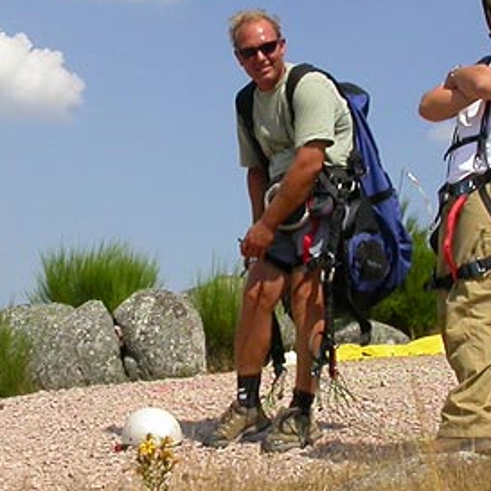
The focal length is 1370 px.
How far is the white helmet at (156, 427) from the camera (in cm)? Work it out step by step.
Edges: (120, 433), (181, 427)
Physical size ≈ 30.3 cm
Apparent size = √((181 - 120)² + (433 - 427)²) = 61 px
Distance from the camera = focal length × physical size / apparent size = 1370 × 30.3 / 61 = 680.5 cm
